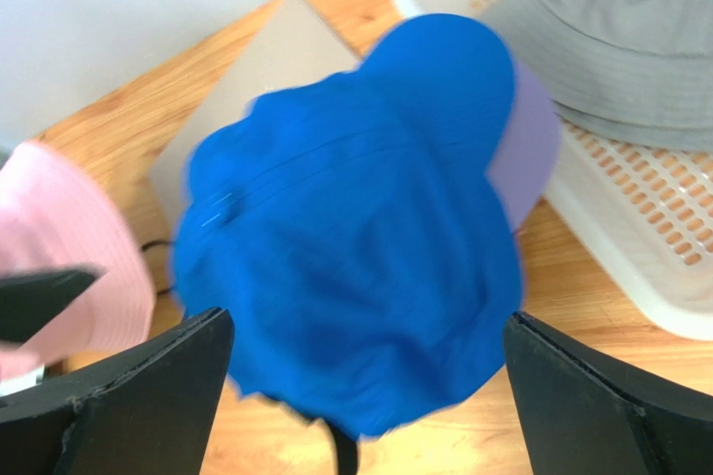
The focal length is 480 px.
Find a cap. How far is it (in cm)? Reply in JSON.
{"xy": [354, 221], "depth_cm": 21.3}
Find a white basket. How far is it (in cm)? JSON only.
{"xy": [697, 254], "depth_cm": 33.2}
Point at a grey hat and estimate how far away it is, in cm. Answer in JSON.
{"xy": [675, 66], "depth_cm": 32.8}
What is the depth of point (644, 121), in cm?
34.6
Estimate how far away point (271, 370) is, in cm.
22.7
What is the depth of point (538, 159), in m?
0.256
